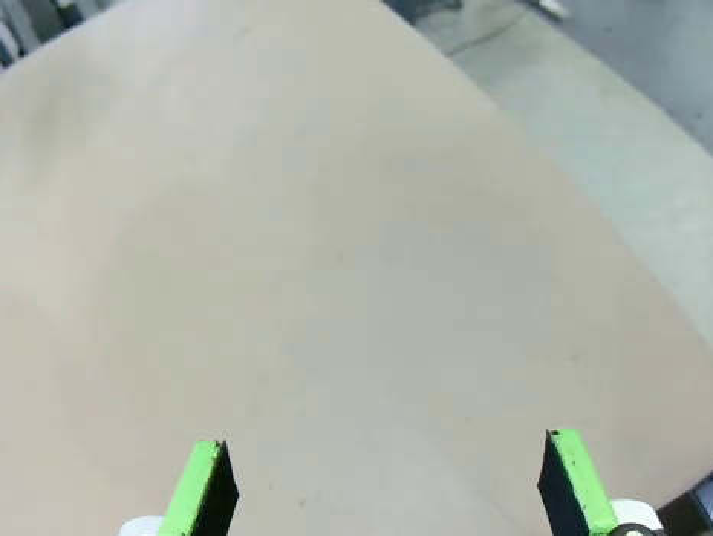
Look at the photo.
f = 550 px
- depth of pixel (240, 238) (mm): 483
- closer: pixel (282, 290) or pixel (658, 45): pixel (282, 290)
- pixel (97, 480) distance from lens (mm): 375
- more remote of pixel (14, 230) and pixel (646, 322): pixel (14, 230)
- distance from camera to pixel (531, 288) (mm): 406
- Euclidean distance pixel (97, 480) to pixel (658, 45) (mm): 2500
